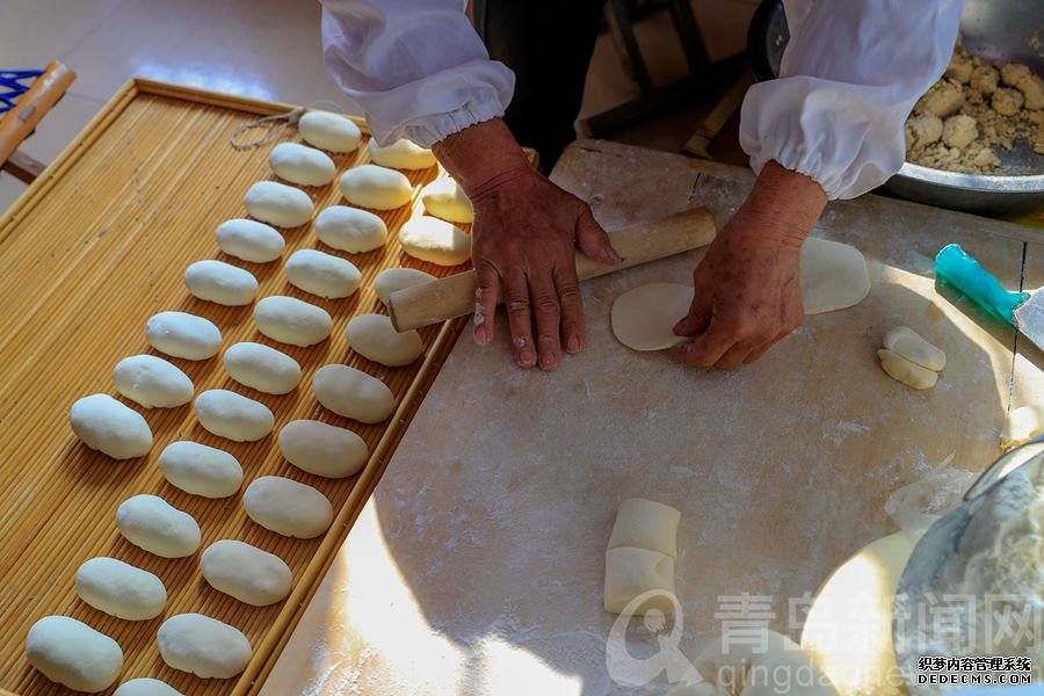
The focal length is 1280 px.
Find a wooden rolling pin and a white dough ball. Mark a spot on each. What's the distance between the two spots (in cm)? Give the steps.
Wooden rolling pin: at (622, 240), depth: about 112.4 cm
White dough ball: at (203, 646), depth: about 98.6 cm
Gap across the image: about 46.6 cm
Depth gap = 112.4 - 98.6 = 13.8 cm
Total distance = sqrt(gap across the image^2 + depth gap^2) = sqrt(46.6^2 + 13.8^2) = 48.6 cm
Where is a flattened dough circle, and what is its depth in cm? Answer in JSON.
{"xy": [651, 316], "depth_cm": 111.0}
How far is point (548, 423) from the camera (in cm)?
106.0
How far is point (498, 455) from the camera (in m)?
1.04
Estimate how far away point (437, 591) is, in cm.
98.5
